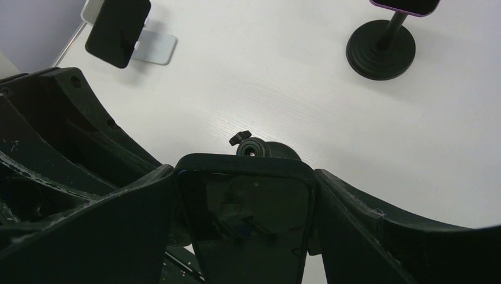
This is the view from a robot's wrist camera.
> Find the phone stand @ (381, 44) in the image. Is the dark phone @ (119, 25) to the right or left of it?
left
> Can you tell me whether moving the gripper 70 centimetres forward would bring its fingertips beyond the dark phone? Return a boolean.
true
